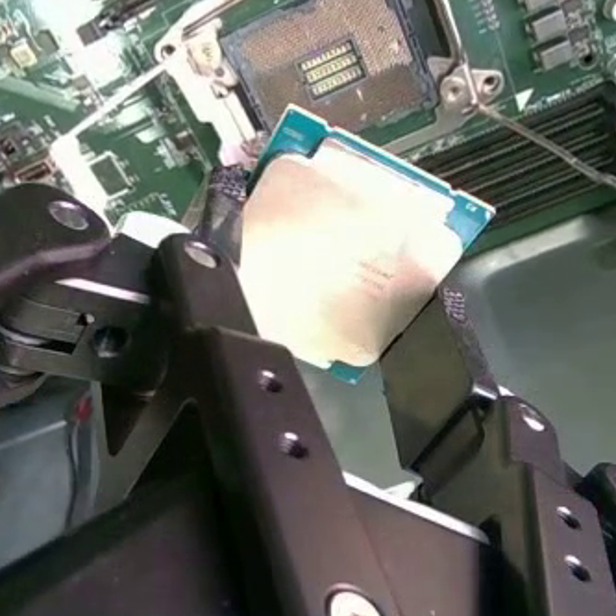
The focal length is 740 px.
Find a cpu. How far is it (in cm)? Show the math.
Position in the image: (354, 263)
Endpoints: (247, 204), (427, 299)
Size in the image = √((427 − 247)² + (299 − 204)²) = 204 px
Real size ≈ 4.3 cm
Depth = focal length × real size / size in the image = 740 × 4.3 / 204 = 15.6 cm
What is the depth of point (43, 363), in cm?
10.5
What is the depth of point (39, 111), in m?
0.258
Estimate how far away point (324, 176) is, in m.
0.139
